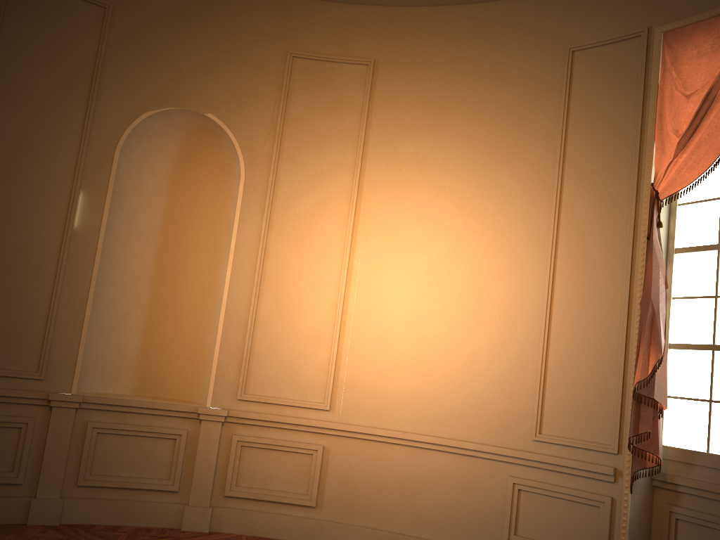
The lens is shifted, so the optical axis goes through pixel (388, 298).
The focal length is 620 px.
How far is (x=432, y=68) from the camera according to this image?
495 cm

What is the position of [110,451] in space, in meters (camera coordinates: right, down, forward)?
(-2.01, 1.10, 4.49)

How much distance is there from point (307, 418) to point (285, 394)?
25 centimetres

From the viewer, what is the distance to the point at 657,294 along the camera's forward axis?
3744 millimetres

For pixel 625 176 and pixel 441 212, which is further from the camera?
pixel 441 212

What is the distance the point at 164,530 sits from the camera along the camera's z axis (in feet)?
14.6

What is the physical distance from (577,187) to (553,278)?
25.8 inches

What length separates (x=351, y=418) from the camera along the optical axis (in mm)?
4677

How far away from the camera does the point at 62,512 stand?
14.2 ft

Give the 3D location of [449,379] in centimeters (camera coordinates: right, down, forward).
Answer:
(44, 58, 453)

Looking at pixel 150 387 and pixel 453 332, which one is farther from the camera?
pixel 150 387

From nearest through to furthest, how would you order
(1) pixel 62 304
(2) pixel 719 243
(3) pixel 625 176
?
1. (2) pixel 719 243
2. (3) pixel 625 176
3. (1) pixel 62 304

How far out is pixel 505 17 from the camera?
481 cm

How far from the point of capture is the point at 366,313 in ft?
15.7

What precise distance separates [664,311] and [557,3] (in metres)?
2.46

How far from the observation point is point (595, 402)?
13.1ft

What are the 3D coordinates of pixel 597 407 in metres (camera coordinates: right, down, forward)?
(1.33, 0.69, 3.98)

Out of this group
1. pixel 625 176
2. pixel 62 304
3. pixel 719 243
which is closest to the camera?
pixel 719 243

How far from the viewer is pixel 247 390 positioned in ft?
15.5

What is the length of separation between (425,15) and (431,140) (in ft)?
3.49

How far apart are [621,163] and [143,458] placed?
395 cm

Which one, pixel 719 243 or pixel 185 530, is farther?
pixel 185 530

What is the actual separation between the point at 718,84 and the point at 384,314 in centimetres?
264
